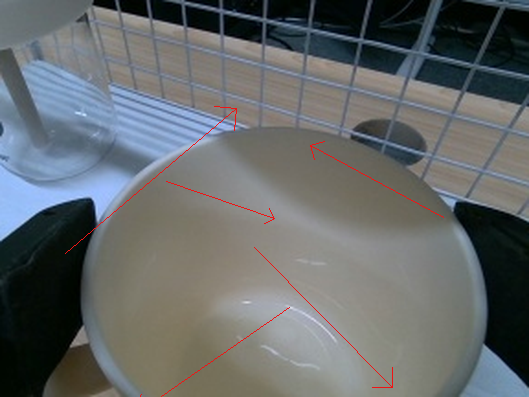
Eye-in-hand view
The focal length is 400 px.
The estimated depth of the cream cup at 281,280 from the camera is 125 mm.
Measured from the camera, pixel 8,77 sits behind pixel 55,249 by 91 mm.
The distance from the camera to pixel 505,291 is 78 mm.
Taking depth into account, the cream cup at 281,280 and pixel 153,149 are 144 mm apart.
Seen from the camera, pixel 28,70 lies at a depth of 165 mm.
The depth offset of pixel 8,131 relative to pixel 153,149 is -56 mm.
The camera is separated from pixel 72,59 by 177 mm.
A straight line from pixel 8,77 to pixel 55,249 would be 130 mm long.
